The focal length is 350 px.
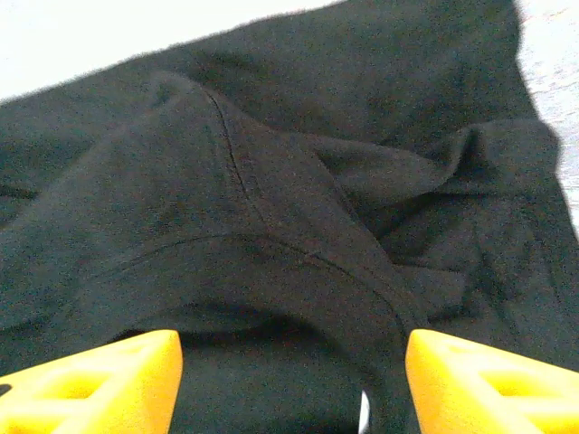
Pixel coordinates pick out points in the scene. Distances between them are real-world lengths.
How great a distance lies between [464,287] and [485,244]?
2.1 centimetres

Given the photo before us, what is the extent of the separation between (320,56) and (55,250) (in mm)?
144

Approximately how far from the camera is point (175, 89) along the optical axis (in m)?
0.137

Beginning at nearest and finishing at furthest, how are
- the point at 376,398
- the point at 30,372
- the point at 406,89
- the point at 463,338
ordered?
1. the point at 30,372
2. the point at 376,398
3. the point at 463,338
4. the point at 406,89

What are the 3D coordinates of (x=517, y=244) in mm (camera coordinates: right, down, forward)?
(98, 13, 152)

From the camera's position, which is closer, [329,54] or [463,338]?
[463,338]

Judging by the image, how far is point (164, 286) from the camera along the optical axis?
0.125 meters

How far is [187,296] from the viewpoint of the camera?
0.124m

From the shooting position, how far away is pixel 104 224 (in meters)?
0.126

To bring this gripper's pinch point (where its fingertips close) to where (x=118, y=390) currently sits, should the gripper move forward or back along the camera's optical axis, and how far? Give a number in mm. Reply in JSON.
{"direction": "back", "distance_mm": 30}

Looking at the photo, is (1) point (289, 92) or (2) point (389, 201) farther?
(1) point (289, 92)

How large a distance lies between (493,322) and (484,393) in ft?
0.356

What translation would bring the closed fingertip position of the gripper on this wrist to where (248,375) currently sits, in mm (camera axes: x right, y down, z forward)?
(-17, 25, 38)

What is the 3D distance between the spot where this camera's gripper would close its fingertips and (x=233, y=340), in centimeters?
5.0

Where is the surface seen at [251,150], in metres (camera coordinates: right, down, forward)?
(-0.015, -0.023, 0.130)

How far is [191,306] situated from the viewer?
12.7cm

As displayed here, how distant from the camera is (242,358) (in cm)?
13.3

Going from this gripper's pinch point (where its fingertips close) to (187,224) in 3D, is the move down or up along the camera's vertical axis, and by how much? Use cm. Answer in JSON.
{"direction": "up", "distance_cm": 3.1}

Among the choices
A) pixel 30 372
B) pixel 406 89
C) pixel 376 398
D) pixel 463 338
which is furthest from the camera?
pixel 406 89

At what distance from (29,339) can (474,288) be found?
0.612ft

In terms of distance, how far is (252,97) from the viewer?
176mm

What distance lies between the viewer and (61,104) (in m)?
0.185

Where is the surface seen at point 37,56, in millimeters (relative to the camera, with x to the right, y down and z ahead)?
(-138, -85, 189)

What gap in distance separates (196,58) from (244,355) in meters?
0.145

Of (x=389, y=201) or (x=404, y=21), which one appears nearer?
(x=389, y=201)

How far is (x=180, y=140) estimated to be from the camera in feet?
0.421

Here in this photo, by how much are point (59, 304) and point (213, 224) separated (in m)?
0.069
